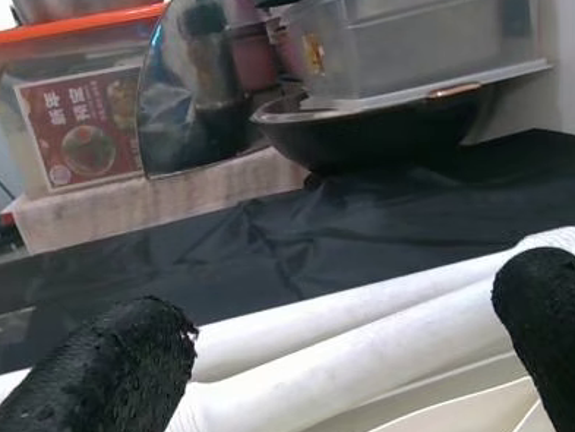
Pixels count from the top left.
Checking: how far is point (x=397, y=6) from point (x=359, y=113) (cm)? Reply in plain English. From point (x=397, y=6) to point (x=359, y=113) it is 13.1 cm.
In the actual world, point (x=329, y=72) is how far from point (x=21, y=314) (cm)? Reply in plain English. As the crow flies, point (x=329, y=72) to point (x=21, y=314) is 48.2 cm.
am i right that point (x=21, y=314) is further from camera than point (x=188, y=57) no
